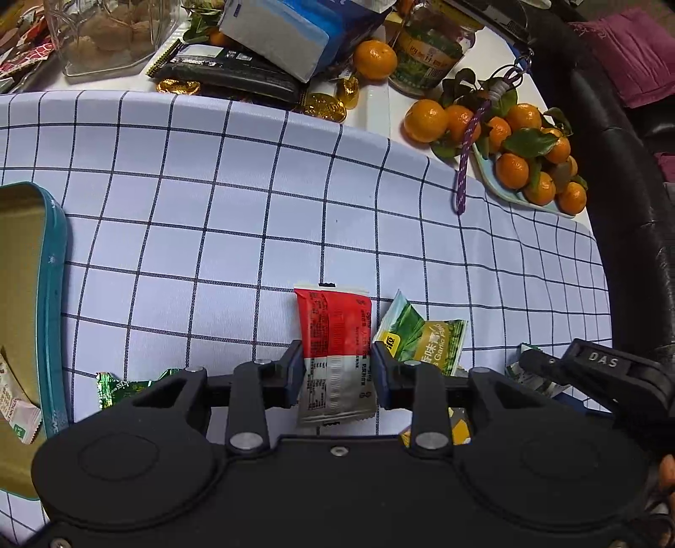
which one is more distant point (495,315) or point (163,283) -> Point (495,315).
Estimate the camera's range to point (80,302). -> Around 0.153 meters.
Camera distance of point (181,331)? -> Around 0.173 meters.
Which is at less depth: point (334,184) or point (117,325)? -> Point (117,325).
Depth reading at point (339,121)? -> Around 0.245 meters.
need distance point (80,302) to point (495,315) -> Around 0.320 meters.
